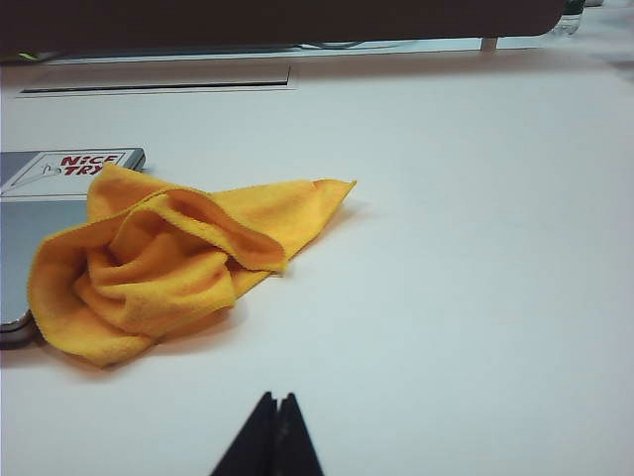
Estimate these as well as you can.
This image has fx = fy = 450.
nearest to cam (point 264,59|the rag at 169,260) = rag at 169,260
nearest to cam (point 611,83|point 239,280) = point 239,280
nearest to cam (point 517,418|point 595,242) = point 517,418
